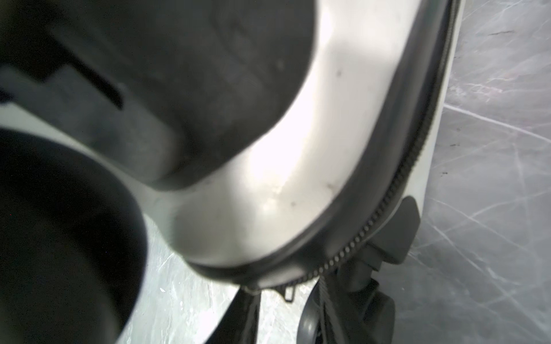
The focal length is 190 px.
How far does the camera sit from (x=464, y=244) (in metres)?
0.134

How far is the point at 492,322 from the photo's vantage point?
0.366 ft

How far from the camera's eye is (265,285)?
0.198 feet

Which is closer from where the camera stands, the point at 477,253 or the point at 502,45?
the point at 477,253

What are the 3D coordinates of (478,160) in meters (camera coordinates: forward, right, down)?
(0.154, 0.152, -0.004)

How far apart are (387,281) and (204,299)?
21.7 cm

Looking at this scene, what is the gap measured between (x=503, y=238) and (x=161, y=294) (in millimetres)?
400

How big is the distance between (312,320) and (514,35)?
299 mm

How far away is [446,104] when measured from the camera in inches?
7.50

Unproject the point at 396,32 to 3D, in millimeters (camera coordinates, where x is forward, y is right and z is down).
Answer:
(51, 29, -33)

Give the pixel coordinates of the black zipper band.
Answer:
[396,191]

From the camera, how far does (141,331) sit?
280 millimetres

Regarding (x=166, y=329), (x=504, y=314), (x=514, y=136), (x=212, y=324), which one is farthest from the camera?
(x=166, y=329)

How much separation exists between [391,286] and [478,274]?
5.3 centimetres

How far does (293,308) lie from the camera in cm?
17.7

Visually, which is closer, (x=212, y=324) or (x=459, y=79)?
(x=459, y=79)

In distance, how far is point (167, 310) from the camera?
27.1cm

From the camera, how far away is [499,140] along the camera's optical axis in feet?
0.499
